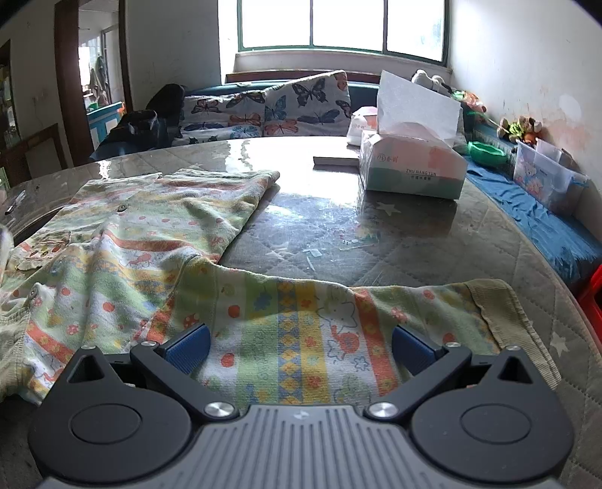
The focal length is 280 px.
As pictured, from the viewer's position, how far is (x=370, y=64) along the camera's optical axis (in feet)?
6.692

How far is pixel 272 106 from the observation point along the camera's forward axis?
1591 millimetres

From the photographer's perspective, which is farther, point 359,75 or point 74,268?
point 359,75

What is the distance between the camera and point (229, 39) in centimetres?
172.9

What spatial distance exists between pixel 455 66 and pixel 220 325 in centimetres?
302.3

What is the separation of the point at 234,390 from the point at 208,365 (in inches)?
0.85

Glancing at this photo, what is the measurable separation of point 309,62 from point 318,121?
977 mm

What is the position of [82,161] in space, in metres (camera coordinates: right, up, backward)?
(-2.135, 0.980, -1.994)

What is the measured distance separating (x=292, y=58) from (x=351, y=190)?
242.8 cm

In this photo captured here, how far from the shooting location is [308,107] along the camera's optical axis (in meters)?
1.596

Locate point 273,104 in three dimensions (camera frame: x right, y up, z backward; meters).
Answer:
(-0.176, 1.005, -1.586)

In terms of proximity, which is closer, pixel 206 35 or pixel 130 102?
pixel 206 35

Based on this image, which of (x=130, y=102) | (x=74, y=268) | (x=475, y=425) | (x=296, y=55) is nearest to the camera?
(x=475, y=425)

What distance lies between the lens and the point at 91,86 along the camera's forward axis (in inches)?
92.83

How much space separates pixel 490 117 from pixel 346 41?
147.7cm

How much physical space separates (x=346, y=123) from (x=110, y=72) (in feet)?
12.302

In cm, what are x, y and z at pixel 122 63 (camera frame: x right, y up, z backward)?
(-141.3, 157.0, -145.1)

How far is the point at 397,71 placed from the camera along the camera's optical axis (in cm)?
205.8

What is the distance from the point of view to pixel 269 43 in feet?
6.681

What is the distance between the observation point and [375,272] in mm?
203

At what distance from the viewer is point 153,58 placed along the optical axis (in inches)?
58.43

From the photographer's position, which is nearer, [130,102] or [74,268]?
[74,268]

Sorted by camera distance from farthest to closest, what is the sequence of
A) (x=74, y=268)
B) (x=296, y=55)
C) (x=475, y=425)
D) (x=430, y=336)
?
(x=296, y=55) → (x=74, y=268) → (x=430, y=336) → (x=475, y=425)
